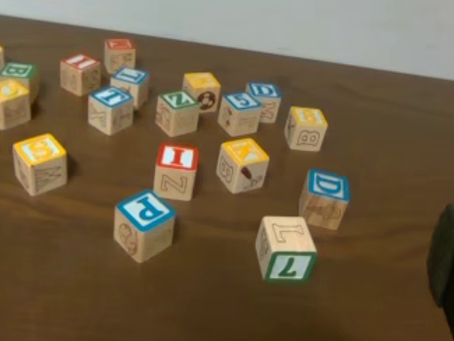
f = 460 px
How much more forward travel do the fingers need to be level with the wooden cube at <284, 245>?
About 15.4 cm

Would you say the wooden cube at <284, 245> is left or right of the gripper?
Right

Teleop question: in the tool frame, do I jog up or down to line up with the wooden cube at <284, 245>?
Down

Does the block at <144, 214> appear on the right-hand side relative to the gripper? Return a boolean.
False

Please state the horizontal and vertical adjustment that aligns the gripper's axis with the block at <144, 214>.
Left by 3.5 cm / down by 11.1 cm

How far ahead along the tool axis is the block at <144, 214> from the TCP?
About 16.8 cm

